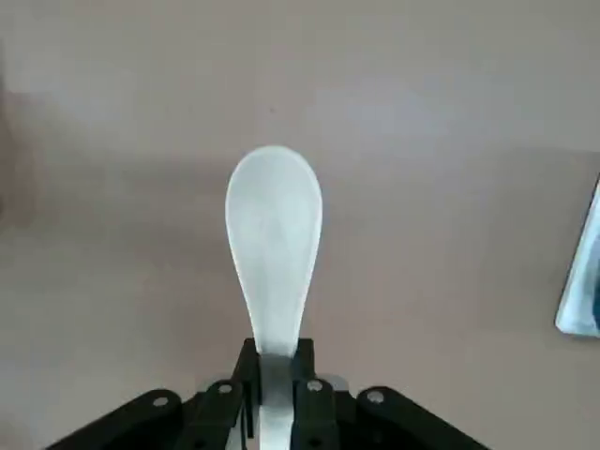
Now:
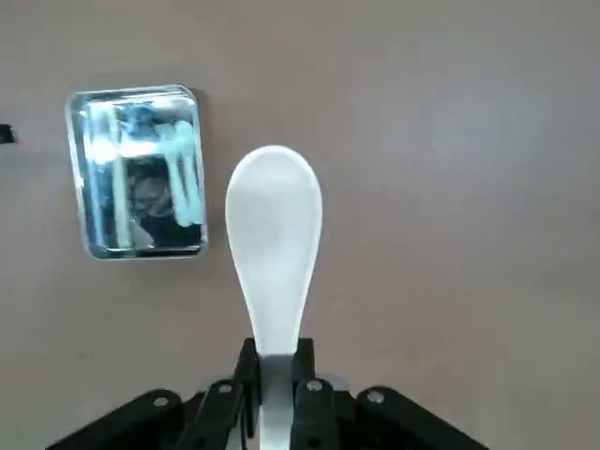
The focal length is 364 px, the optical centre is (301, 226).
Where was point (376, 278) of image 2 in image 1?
[190, 279]
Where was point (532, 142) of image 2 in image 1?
[375, 144]
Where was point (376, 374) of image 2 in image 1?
[189, 381]
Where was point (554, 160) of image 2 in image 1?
[398, 168]
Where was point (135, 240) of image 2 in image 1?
out of view
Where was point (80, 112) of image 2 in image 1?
out of view
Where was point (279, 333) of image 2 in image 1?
moved
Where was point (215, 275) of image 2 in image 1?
[7, 253]
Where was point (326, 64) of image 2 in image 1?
[138, 13]
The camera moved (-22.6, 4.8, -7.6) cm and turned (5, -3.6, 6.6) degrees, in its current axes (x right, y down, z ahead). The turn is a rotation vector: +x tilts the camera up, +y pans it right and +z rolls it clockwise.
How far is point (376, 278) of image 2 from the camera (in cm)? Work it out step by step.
In image 1: (190, 279)
Lens distortion: small
With the camera's turn undone = (190, 279) rotated by (-5, 3.6, -6.6) degrees = (221, 322)
Shift in x = 221 − 376 = -155 px
Pixels from centre = 221 − 301 = -80 px
Depth = (focal length × move right − pixels from centre × move ahead) / shift = (364 × (-22.6) − (-80) × (-7.6)) / (-155) = (-8226.4 − 608) / (-155) = -8834.4 / (-155) = 57.0 cm
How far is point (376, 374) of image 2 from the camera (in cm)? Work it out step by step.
In image 1: (189, 381)
Lens distortion: small
With the camera's turn undone = (189, 381) rotated by (-5, 3.6, -6.6) degrees = (230, 428)
Shift in x = 230 − 376 = -146 px
Pixels from centre = 230 − 301 = -71 px
Depth = (focal length × move right − pixels from centre × move ahead) / shift = (364 × (-22.6) − (-71) × (-7.6)) / (-146) = (-8226.4 − 539.6) / (-146) = -8766 / (-146) = 60.0 cm
